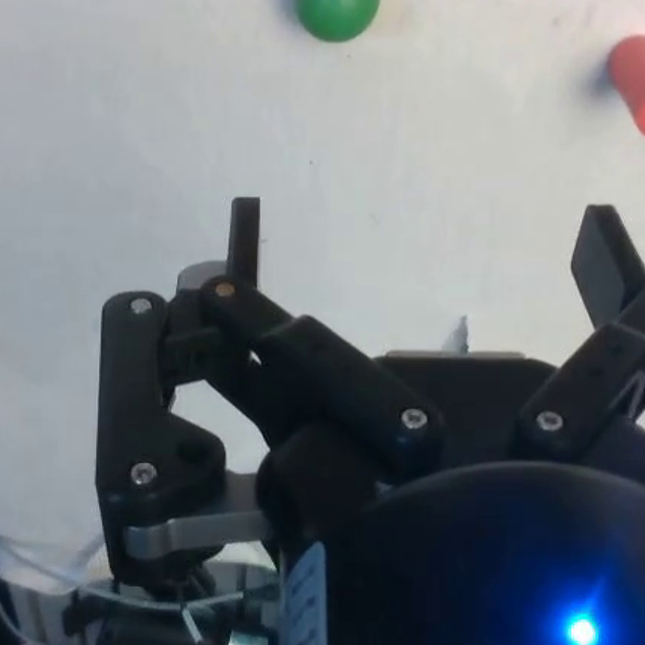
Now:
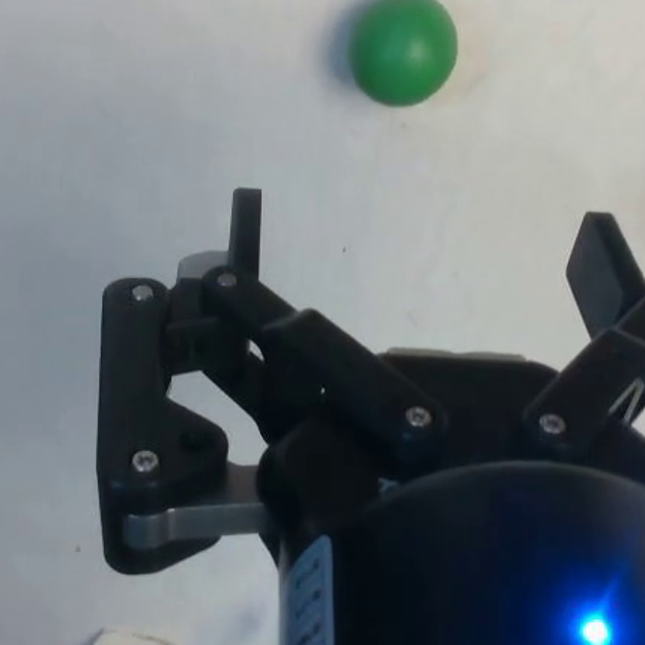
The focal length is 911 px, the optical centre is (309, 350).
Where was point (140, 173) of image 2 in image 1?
[139, 105]
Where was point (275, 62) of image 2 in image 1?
[240, 8]
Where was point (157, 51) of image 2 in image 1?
[144, 5]
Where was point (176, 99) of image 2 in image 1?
[163, 43]
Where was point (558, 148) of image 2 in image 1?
[478, 67]
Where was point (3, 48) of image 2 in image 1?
[23, 9]
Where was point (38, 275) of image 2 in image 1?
[64, 194]
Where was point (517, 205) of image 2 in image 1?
[450, 116]
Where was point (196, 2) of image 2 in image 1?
out of view
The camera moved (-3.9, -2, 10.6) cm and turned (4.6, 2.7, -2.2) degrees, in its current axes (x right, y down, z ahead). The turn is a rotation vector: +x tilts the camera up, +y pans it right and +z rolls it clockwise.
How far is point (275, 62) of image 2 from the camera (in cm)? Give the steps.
Match in image 1: (240, 8)
Lens distortion: small
With the camera's turn undone = (240, 8) rotated by (-4.6, -2.7, 2.2) degrees = (211, 85)
Parallax in x = 211 − 275 = -64 px
Pixels from centre = 211 − 309 = -98 px
Depth = (focal length × move right − pixels from centre × move ahead) ÷ parallax = (911 × (-3.9) − (-98) × 10.6) ÷ (-64) = (-3552.9 − (-1038.8)) ÷ (-64) = -2514.1 ÷ (-64) = 39.3 cm
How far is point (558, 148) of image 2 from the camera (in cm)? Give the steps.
Match in image 1: (478, 67)
Lens distortion: small
With the camera's turn undone = (478, 67) rotated by (-4.6, -2.7, 2.2) degrees = (440, 153)
Parallax in x = 440 − 558 = -118 px
Pixels from centre = 440 − 309 = 131 px
Depth = (focal length × move right − pixels from centre × move ahead) ÷ parallax = (911 × (-3.9) − 131 × 10.6) ÷ (-118) = (-3552.9 − 1388.6) ÷ (-118) = -4941.5 ÷ (-118) = 41.9 cm
